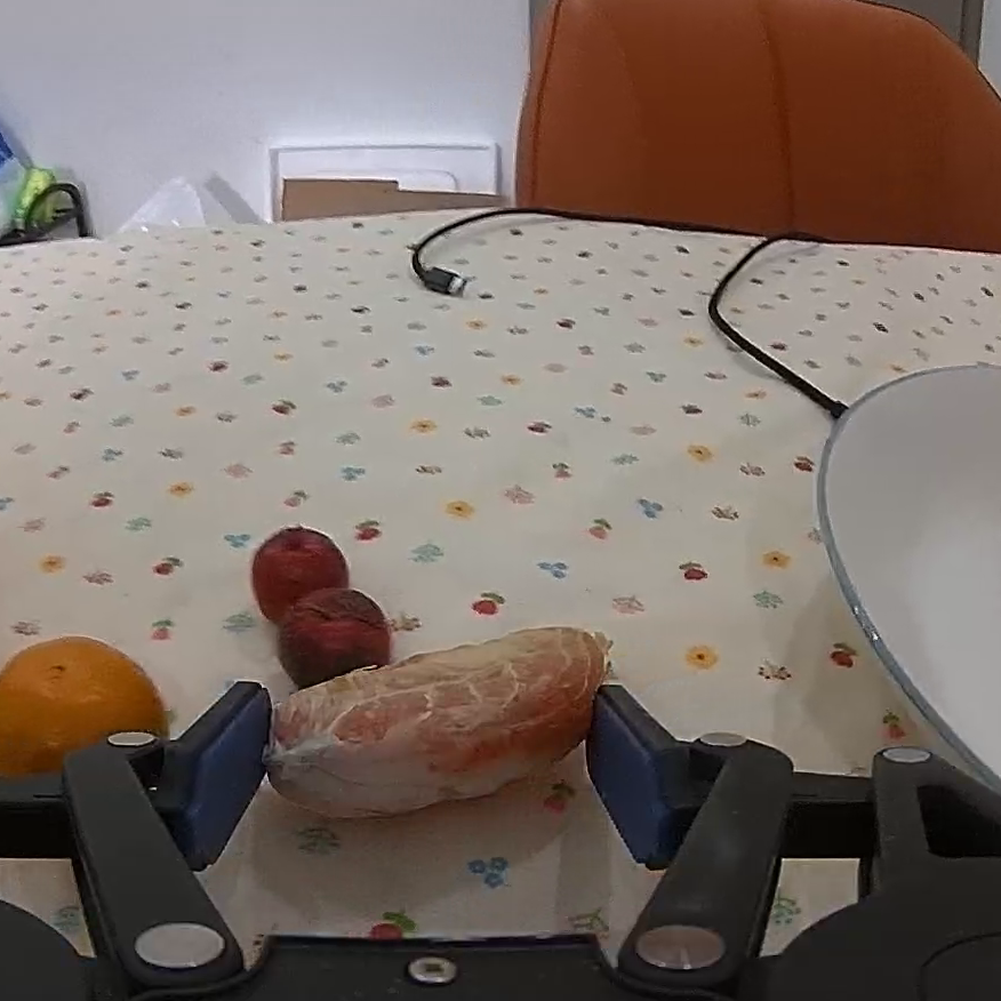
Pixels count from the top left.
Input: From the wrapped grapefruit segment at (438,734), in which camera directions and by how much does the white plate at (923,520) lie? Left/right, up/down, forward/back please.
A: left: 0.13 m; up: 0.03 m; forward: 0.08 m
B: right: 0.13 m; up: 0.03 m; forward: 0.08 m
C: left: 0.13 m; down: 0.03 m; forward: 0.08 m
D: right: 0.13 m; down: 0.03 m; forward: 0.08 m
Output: B: right: 0.13 m; up: 0.03 m; forward: 0.08 m
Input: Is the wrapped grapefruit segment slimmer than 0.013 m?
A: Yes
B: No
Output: B: No
